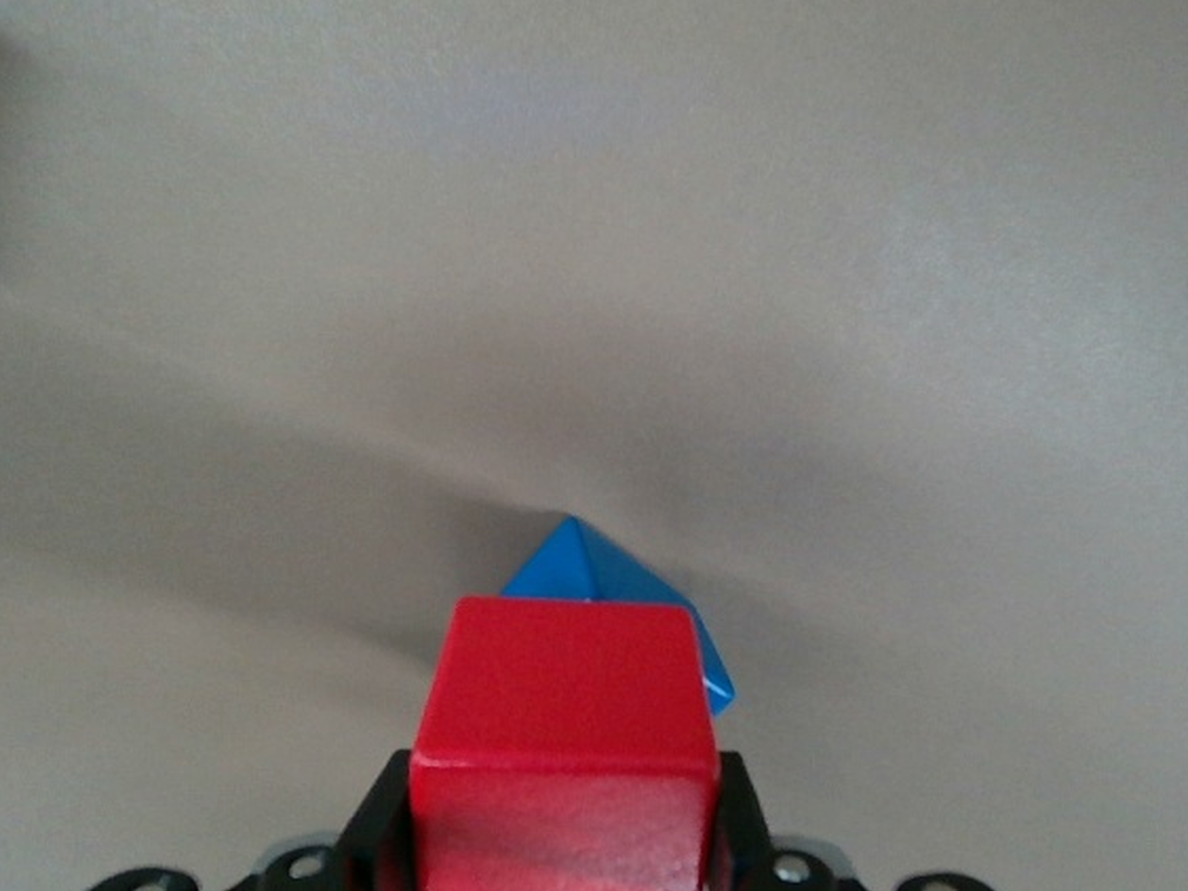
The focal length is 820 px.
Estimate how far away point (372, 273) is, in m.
0.201
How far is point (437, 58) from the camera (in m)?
0.186
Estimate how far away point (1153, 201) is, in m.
0.225
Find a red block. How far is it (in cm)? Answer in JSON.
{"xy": [562, 778], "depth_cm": 13.2}
